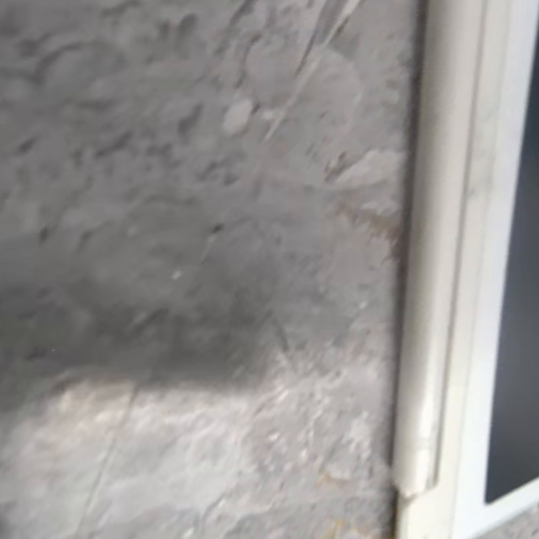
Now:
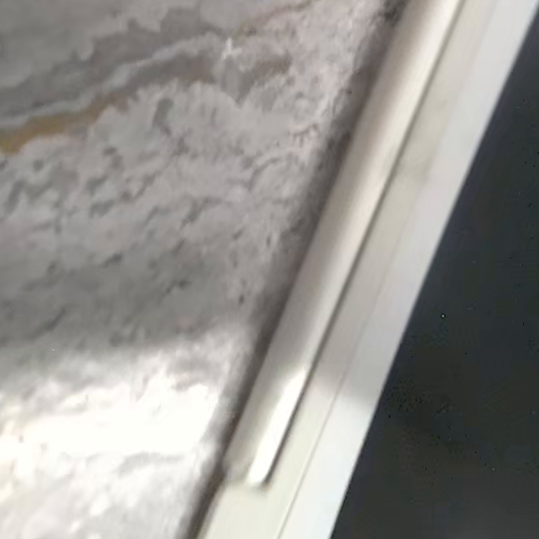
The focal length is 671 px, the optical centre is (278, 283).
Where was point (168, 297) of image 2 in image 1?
out of view
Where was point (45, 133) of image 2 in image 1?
out of view
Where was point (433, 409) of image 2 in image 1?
moved
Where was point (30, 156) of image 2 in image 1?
out of view
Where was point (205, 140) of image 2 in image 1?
out of view
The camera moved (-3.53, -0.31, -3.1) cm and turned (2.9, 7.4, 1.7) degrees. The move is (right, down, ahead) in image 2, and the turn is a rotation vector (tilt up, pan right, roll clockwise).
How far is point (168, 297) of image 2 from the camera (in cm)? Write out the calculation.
Same point in image 1: out of view, so can't triangulate
Depth ≈ 10.5 cm
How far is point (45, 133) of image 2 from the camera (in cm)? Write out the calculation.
Same point in image 1: out of view, so can't triangulate
Depth ≈ 8.8 cm
